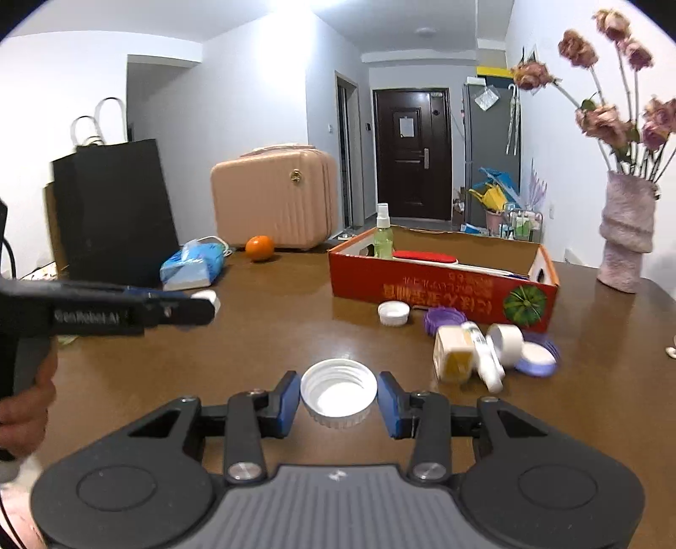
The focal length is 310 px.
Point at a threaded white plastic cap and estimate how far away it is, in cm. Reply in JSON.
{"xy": [338, 392], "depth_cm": 13.7}
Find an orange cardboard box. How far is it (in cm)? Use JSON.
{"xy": [444, 291], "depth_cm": 39.2}
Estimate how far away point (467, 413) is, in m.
0.086
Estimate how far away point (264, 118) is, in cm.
262.6
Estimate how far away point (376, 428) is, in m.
0.246
